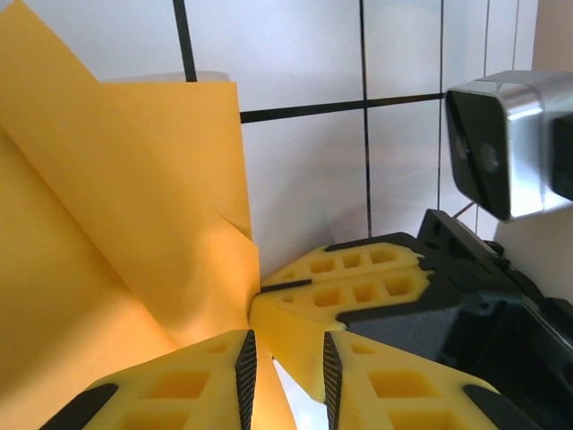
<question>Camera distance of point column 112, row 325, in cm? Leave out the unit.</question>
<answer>10.2</answer>
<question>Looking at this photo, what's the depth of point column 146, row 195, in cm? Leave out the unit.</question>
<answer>10.1</answer>
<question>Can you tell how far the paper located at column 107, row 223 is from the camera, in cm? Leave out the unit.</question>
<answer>9.5</answer>
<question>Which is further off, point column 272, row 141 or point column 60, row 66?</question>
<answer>point column 272, row 141</answer>
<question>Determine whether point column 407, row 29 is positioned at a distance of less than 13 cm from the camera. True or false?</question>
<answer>false</answer>
